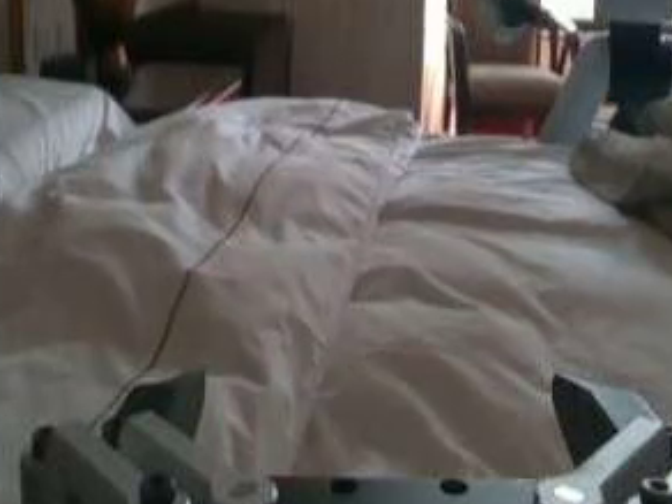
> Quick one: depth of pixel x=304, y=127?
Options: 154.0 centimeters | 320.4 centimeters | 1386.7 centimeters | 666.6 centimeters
154.0 centimeters
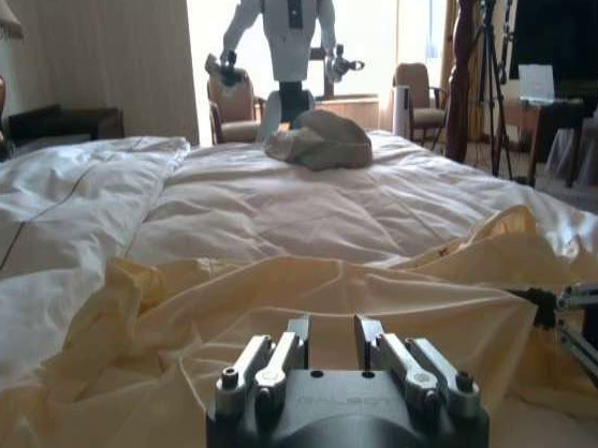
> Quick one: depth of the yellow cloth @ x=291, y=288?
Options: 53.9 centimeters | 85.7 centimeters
53.9 centimeters
